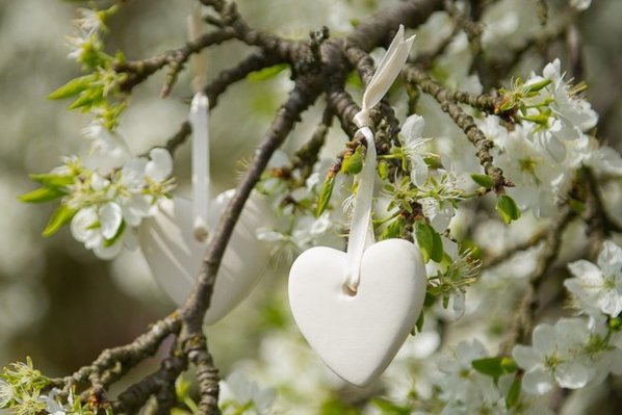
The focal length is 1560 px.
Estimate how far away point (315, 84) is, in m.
0.623
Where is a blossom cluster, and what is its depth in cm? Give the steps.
Location: (546, 138)
Opposite edges: (544, 68), (552, 211)
Span in pixels = √((552 - 544)² + (211 - 68)²) = 143 px
Physical span ≈ 5.8 cm
Distance from the camera = focal length · physical span / span in pixels = 1560 · 5.8 / 143 = 63.3 cm
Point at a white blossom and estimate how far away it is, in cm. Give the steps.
Location: (553, 358)
Opposite edges: (524, 390), (582, 323)
Span in pixels = √((582 - 524)² + (390 - 323)²) = 89 px
Physical span ≈ 3.7 cm
Distance from the camera = focal length · physical span / span in pixels = 1560 · 3.7 / 89 = 64.9 cm
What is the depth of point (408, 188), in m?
0.554
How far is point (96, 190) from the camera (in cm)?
63.6
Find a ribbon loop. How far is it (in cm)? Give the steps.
Location: (371, 155)
Opposite edges: (351, 290), (400, 26)
Span in pixels = √((400 - 351)² + (290 - 26)²) = 269 px
Physical span ≈ 9.3 cm
Distance from the camera = focal length · physical span / span in pixels = 1560 · 9.3 / 269 = 53.9 cm
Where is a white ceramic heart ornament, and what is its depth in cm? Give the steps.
Location: (364, 274)
Opposite edges: (345, 380), (398, 30)
Span in pixels = √((398 - 345)² + (380 - 30)²) = 354 px
Physical span ≈ 12.3 cm
Distance from the camera = focal length · physical span / span in pixels = 1560 · 12.3 / 354 = 54.2 cm
